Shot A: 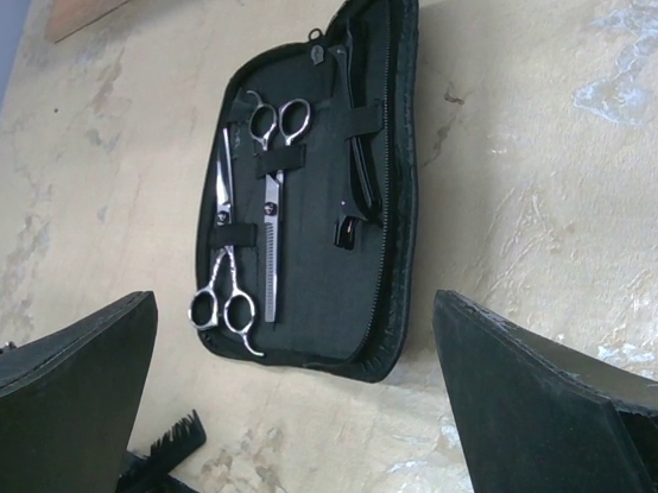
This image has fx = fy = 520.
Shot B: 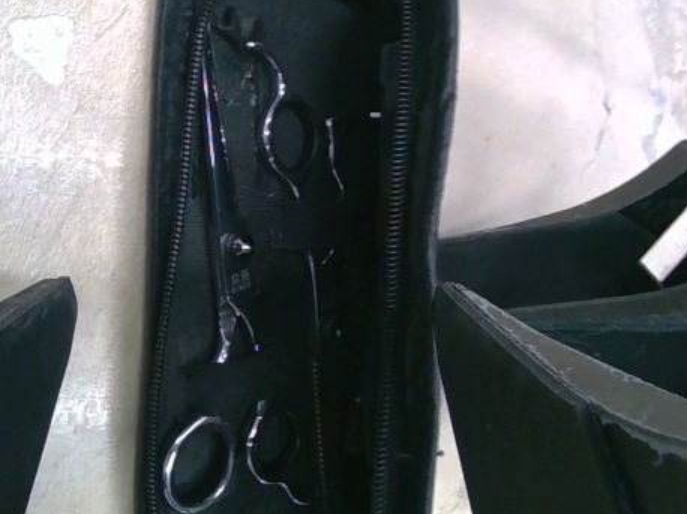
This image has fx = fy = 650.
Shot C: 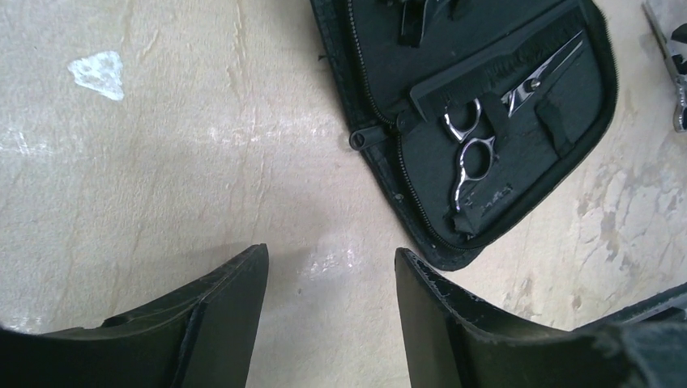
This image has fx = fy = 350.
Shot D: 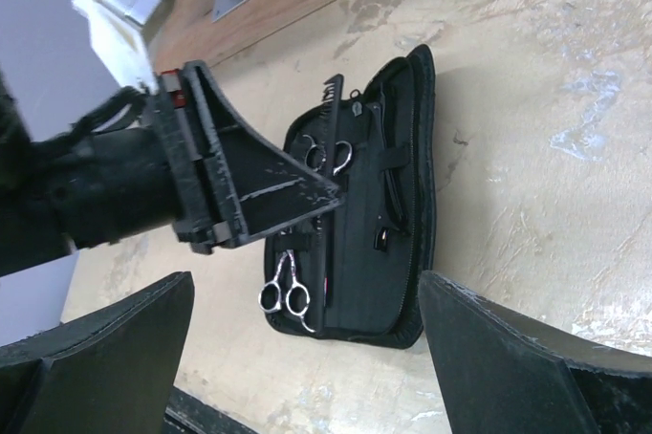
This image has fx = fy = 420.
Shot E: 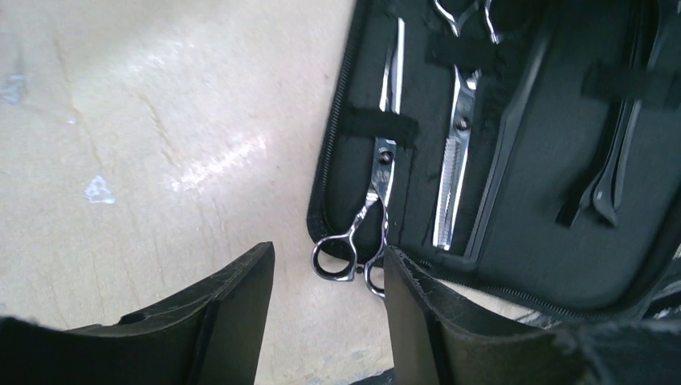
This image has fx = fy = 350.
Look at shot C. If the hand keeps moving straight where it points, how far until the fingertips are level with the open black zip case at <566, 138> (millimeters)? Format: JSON {"answer_mm": 112}
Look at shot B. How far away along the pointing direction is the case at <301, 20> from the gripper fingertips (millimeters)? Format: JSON {"answer_mm": 104}
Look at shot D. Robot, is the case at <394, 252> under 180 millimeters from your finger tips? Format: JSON {"answer": true}
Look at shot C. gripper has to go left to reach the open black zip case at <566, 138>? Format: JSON {"answer": false}
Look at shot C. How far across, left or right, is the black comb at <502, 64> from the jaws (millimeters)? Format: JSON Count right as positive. {"right_mm": 101}
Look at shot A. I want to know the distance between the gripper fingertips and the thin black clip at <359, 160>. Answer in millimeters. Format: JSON {"answer_mm": 130}
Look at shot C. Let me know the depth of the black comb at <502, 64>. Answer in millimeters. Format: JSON {"answer_mm": 209}
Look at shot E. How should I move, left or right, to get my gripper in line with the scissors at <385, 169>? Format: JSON {"answer": "right"}
